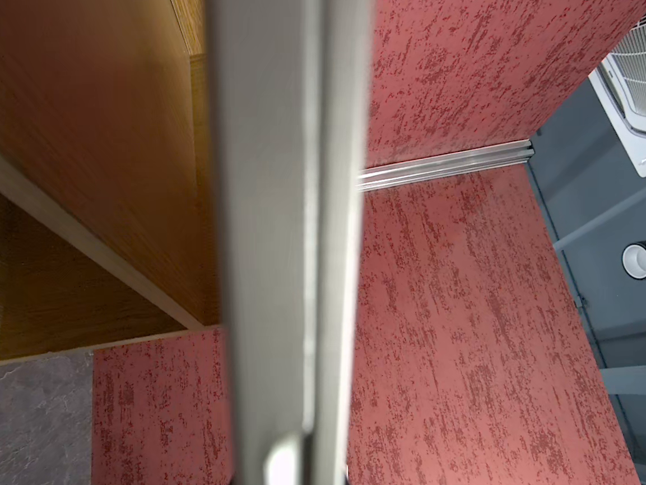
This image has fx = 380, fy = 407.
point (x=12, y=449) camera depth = 0.44 metres
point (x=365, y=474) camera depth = 0.67 metres
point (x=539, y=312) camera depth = 0.78 metres
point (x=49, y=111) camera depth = 0.11 metres
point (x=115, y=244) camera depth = 0.14 metres
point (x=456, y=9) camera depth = 0.50 metres
